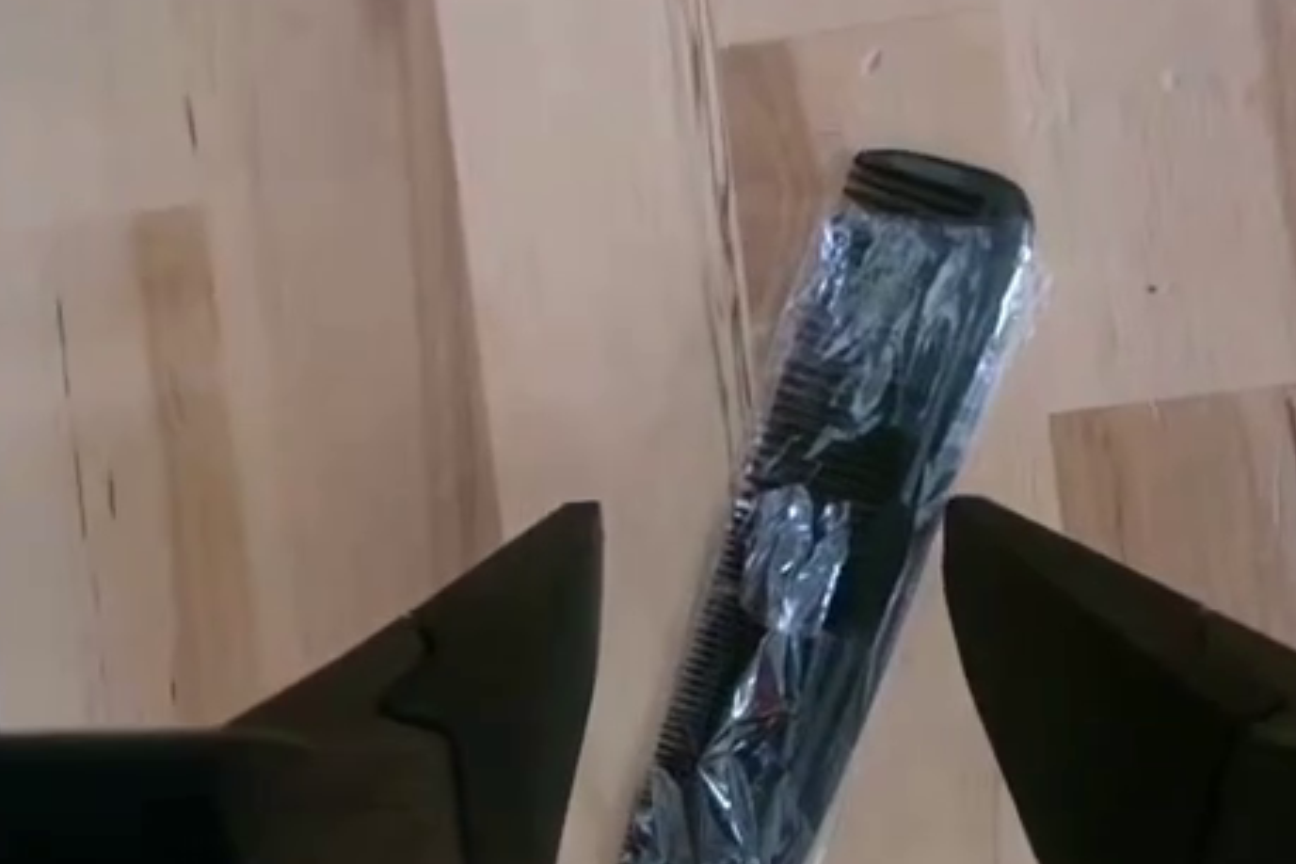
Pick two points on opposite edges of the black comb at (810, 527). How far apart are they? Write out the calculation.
Actual size ~ 3.1 cm
Opposite edges: (733, 497), (922, 571)
Apparent size = sqrt((922 - 733)**2 + (571 - 497)**2) = 203 px
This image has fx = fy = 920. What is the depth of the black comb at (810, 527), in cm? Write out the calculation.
Distance from the camera = focal length * actual size / apparent size = 920 * 3.1 / 203 = 14.0 cm
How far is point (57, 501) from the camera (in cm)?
16.3
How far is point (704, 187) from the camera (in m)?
0.15
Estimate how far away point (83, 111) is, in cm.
15.8
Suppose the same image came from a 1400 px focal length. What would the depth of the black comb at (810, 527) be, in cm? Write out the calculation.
Distance from the camera = focal length * actual size / apparent size = 1400 * 3.1 / 203 = 21.4 cm
